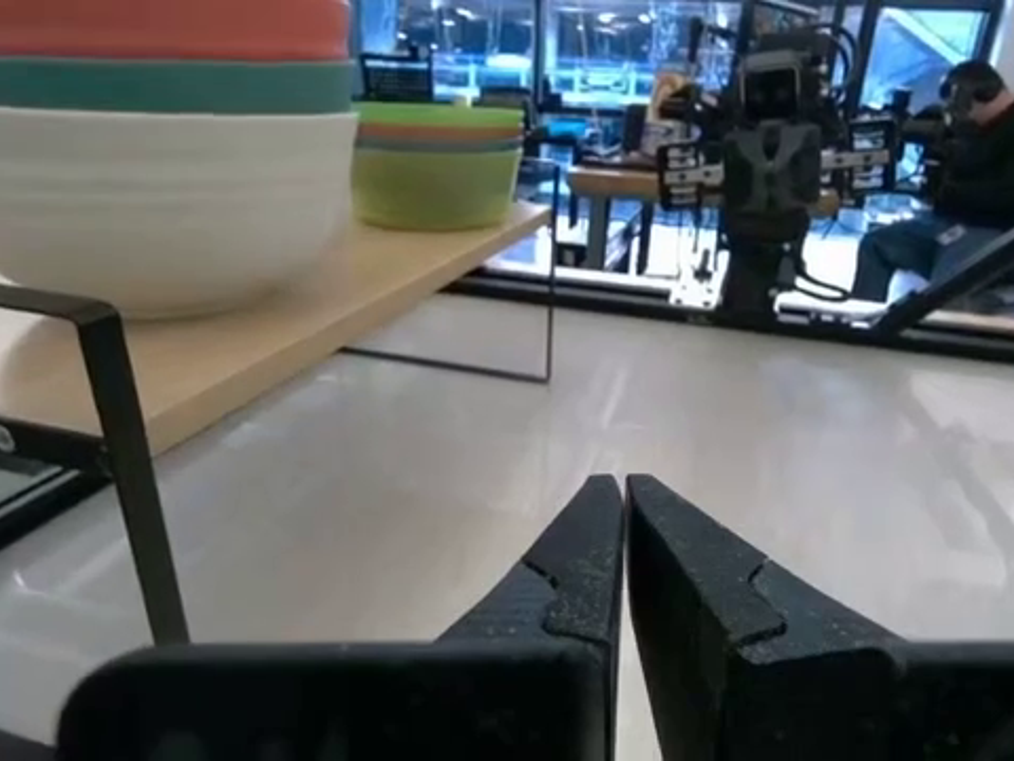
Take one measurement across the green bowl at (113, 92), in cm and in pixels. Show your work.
True size ≈ 1.3 cm
Edge pixels: (113, 111), (114, 61)
Size in the image = √((114 − 113)² + (111 − 61)²) = 50 px
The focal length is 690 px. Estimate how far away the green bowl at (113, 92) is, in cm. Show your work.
Distance from the camera = focal length × true size / size in the image = 690 × 1.3 / 50 = 17.9 cm
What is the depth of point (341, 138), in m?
0.25
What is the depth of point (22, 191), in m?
0.20
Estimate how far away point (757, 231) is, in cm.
70.9
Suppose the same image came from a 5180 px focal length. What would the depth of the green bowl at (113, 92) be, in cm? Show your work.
Distance from the camera = focal length × true size / size in the image = 5180 × 1.3 / 50 = 134.7 cm
